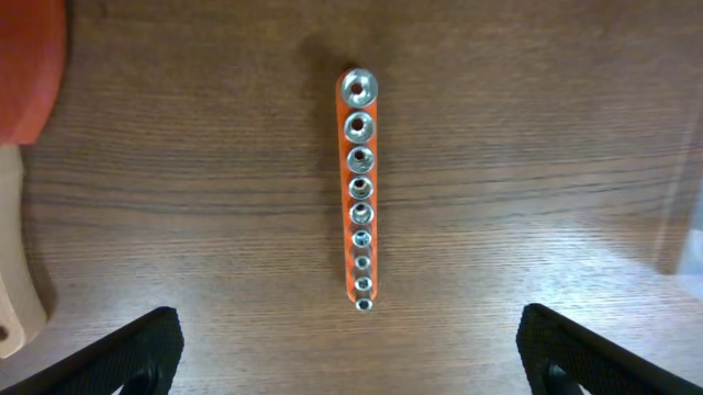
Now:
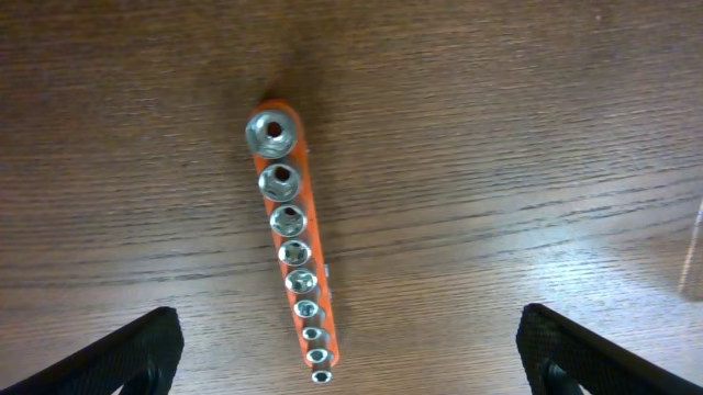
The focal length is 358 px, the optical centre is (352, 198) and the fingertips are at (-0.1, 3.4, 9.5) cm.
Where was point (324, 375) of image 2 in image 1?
[366, 304]
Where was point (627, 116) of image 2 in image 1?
[616, 110]
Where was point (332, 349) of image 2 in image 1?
[374, 283]
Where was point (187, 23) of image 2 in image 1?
[299, 4]
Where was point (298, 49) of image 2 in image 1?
[377, 33]
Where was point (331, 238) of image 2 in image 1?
[382, 188]
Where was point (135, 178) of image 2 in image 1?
[234, 122]
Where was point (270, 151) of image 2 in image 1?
[355, 101]
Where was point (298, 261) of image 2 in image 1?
[361, 196]
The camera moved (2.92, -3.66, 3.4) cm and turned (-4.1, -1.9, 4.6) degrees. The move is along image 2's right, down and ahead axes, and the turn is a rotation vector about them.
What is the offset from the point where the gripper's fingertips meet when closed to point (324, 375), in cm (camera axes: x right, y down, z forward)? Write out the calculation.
In image 1: (366, 304)
Lens distortion: small
Without the rotation = (366, 304) rotated by (4.1, 1.9, -4.6) degrees = (385, 275)
Shift in y = 275 − 375 = -100 px
Pixels from centre = 275 − 198 = 77 px
Depth = (focal length × move down − pixels from centre × move ahead) ÷ shift = (358 × (-3.66) − 77 × 3.4) ÷ (-100) = (-1310.28 − 261.8) ÷ (-100) = -1572.08 ÷ (-100) = 15.7 cm
Right of the camera = (x − centre x) × depth ÷ focal length = (324 − 352) × 15.7 ÷ 358 = -1.2 cm
Down from the camera = (y − centre y) × depth ÷ focal length = (375 − 198) × 15.7 ÷ 358 = 7.8 cm
From the fingertips = (right, down, depth) − fingertips = (-1.2, 7.8, 15.7) − (-0.1, 3.4, 9.5) = (-1.1, 4.4, 6.2) cm
Between the fingers? no
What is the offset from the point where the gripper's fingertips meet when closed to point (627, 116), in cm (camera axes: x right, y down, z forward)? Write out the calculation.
In image 1: (616, 110)
Lens distortion: small
Without the rotation = (616, 110) rotated by (4.1, 1.9, -4.6) degrees = (632, 57)
Shift in y = 57 − 116 = -59 px
Pixels from centre = 57 − 198 = -141 px
Depth = (focal length × move down − pixels from centre × move ahead) ÷ shift = (358 × (-3.66) − (-141) × 3.4) ÷ (-59) = (-1310.28 − (-479.4)) ÷ (-59) = -830.88 ÷ (-59) = 14.1 cm
Right of the camera ≈ 11.0 cm
Down from the camera ≈ -3.3 cm
From the fingertips = (right, down, depth) − fingertips = (11.0, -3.3, 14.1) − (-0.1, 3.4, 9.5) = (11.1, -6.7, 4.6) cm
Between the fingers? no
